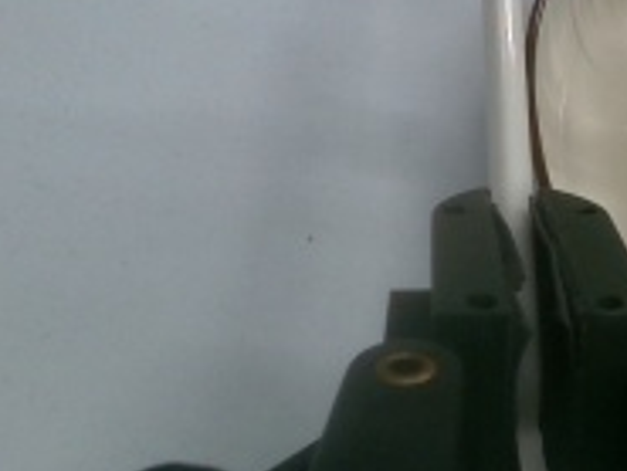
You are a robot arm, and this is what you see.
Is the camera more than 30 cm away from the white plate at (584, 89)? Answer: No
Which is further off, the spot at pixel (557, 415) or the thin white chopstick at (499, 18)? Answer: The thin white chopstick at (499, 18), it's more distant.
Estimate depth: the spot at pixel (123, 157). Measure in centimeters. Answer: It's 15.5 cm away.
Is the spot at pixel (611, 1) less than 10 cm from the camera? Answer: No
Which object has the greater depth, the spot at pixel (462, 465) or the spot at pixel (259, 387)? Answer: Looks like the spot at pixel (259, 387).
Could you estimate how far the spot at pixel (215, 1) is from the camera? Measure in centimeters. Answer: It's about 17.4 cm away.
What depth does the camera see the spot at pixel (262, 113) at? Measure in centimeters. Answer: Around 16.6 cm.
